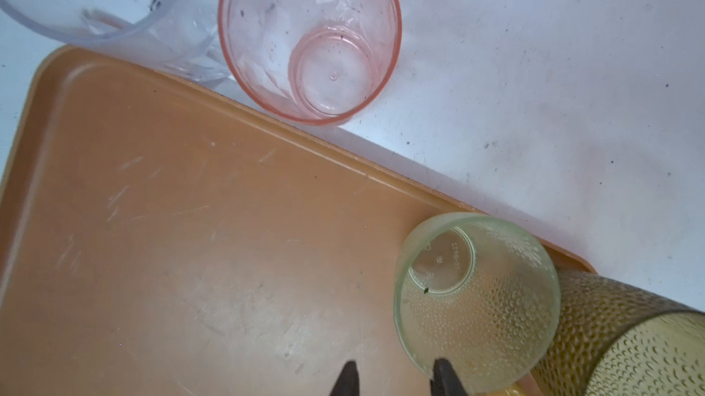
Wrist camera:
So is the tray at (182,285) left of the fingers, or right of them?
Left.
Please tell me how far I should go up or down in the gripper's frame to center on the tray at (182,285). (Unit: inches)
Down by 2.1 inches.
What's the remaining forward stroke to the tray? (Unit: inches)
4.0 inches.
